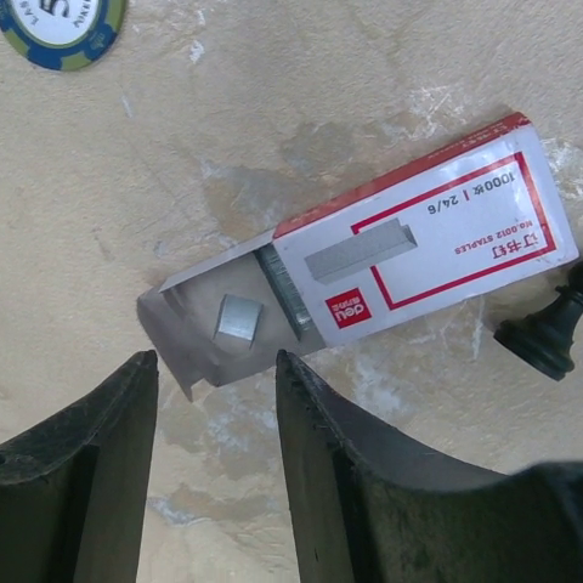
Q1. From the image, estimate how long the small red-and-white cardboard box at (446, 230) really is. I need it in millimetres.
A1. My estimate is 120 millimetres.

